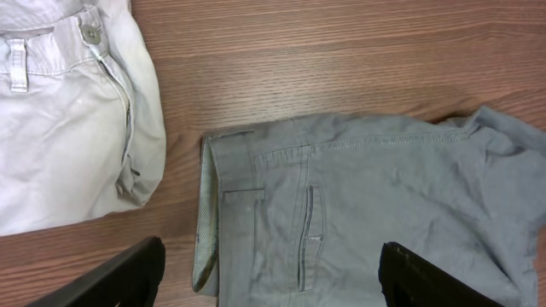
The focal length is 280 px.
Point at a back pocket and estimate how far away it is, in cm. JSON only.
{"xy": [313, 227], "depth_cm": 35.8}
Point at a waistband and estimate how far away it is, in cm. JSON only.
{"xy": [60, 49], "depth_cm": 26.7}
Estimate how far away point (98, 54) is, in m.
0.25
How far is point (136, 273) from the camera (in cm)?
7.6
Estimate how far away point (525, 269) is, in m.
0.41
